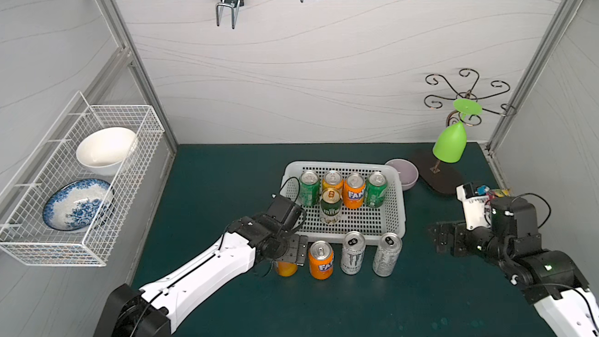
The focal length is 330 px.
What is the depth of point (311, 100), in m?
1.136
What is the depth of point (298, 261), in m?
0.774
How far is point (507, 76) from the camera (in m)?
1.070
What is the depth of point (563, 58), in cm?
93.9
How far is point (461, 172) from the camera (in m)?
1.161
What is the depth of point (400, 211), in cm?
94.9
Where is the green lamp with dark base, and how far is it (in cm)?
(440, 171), 115.4 cm
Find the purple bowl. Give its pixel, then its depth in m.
(408, 171), 1.121 m
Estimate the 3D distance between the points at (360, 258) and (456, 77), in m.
0.593
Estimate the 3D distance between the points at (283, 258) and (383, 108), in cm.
69.2
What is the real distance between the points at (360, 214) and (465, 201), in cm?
42.5
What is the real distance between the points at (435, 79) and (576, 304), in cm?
67.9
